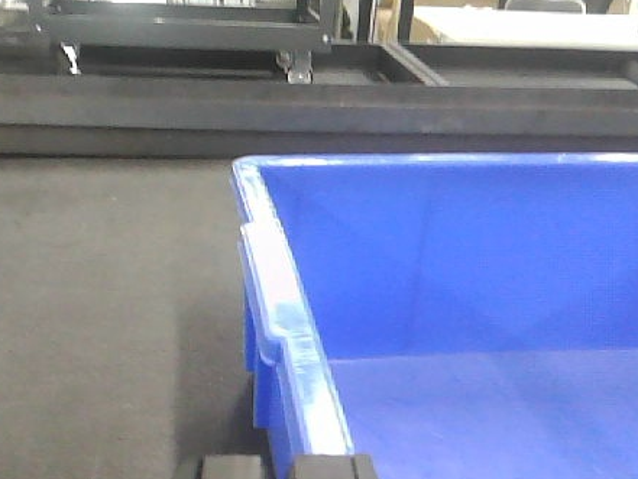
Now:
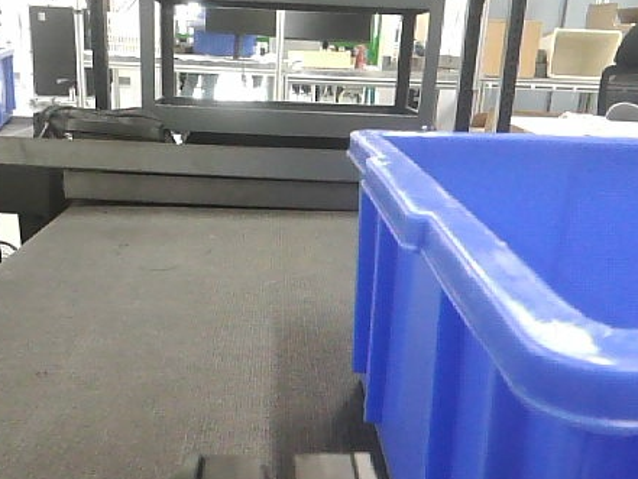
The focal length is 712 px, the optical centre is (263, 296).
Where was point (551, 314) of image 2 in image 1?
out of view
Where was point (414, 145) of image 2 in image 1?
[293, 178]
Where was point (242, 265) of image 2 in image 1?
[144, 235]
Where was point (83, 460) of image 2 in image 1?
out of view
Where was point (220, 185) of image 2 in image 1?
[118, 137]
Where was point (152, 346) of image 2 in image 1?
[62, 344]
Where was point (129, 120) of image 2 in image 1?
[17, 40]
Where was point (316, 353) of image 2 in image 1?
[214, 343]
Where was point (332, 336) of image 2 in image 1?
[229, 321]
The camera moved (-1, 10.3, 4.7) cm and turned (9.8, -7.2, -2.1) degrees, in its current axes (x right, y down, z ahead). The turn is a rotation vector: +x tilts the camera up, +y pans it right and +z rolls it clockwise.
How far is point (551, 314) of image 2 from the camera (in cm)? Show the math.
Match in image 1: out of view, so can't triangulate
Estimated depth: about 17.7 cm
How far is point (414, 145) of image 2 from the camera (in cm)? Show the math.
Match in image 1: (293, 178)
Lens distortion: small
Corrected for the turn = (293, 178) rotated by (-9.8, 7.2, 2.1) degrees = (385, 303)
Disparity in y = 303 - 145 = 158 px
Pixels from centre = 303 - 296 = 7 px
Depth = (focal length * move down - pixels from centre * move ahead) / disparity = (712 * 10.3 - 7 * 4.7) / 158 = (7333.6 - 32.9) / 158 = 7300.7 / 158 = 46.2 cm
